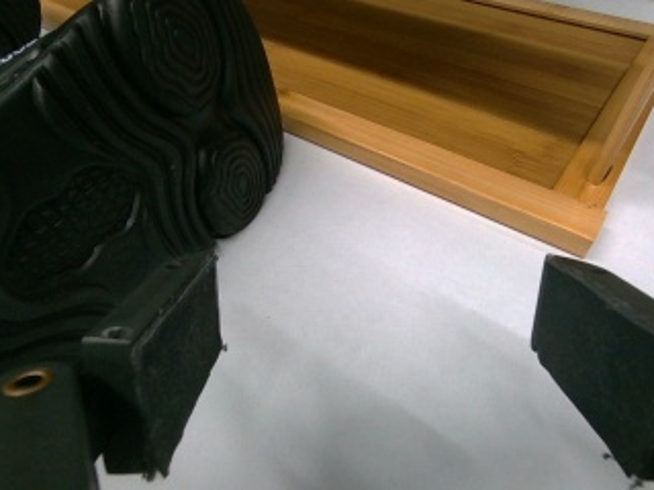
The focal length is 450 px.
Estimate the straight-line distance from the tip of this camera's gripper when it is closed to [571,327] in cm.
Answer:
4.7

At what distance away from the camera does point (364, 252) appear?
0.169 m

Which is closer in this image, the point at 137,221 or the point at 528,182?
the point at 137,221

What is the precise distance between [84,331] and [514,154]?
183mm

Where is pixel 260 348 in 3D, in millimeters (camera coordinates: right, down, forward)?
(-21, 33, 143)

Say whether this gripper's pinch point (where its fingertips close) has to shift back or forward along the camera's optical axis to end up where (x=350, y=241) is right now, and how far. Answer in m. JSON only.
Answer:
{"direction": "forward", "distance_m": 0.060}

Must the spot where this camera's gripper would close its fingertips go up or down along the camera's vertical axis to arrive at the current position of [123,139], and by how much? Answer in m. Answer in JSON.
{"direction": "up", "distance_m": 0.035}

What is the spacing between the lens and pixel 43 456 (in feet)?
0.158

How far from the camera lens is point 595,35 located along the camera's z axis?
284mm

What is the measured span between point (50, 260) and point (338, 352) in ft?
0.277

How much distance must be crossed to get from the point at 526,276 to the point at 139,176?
0.133 m

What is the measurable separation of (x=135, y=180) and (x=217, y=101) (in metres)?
0.041

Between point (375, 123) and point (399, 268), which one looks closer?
point (399, 268)

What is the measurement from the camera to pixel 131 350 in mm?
63

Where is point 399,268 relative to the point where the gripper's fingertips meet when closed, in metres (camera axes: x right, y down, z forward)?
(0.016, 0.002, 0.051)

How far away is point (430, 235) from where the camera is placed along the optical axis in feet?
0.569

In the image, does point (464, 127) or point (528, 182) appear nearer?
point (528, 182)

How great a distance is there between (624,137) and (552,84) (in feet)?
0.304

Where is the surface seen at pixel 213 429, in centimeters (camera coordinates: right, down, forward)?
(-3.2, 5.2, 12.6)

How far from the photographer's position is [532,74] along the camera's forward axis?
0.252 meters

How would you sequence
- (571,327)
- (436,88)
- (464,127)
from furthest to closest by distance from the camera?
(436,88)
(464,127)
(571,327)

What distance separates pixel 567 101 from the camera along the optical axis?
0.760 feet

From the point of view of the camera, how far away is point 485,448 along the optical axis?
0.120 meters

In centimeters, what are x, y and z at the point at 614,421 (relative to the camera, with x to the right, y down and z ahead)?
(4.9, 3.0, 7.4)

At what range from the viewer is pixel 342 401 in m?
0.130

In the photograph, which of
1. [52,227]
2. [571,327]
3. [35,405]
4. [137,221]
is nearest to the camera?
[35,405]
